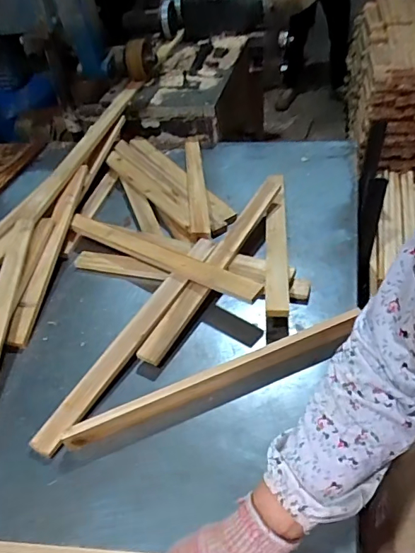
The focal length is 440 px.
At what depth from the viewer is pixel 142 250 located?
2.842 feet

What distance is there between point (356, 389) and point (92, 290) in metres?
0.621

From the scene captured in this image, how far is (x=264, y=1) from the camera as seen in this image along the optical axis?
144.6 centimetres

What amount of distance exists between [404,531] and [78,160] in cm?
103.2

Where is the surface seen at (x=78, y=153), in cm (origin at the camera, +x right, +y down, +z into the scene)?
(-33.2, -31.3, 114.5)

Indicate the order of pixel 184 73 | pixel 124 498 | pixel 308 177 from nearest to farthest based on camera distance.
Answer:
1. pixel 124 498
2. pixel 308 177
3. pixel 184 73

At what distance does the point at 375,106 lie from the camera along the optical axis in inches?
67.38

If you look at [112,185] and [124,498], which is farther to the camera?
[112,185]

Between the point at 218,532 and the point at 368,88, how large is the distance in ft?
5.652

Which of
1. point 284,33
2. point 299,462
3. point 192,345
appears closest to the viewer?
point 299,462

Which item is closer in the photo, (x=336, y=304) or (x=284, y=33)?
(x=336, y=304)

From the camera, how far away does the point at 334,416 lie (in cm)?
37.5

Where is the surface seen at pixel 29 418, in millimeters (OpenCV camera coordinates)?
(-279, 222, 671)

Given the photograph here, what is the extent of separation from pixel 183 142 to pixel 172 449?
2.946 ft

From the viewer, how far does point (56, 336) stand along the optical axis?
0.791m

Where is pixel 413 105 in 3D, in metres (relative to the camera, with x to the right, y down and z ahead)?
(0.738, -0.613, 1.658)

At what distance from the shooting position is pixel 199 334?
29.95 inches

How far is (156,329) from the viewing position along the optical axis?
729 millimetres

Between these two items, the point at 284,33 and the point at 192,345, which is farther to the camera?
the point at 284,33

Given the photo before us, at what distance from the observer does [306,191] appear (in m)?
1.034

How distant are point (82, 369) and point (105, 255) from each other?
267mm

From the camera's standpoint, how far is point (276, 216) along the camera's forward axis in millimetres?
942

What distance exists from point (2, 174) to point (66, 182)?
13.69 inches
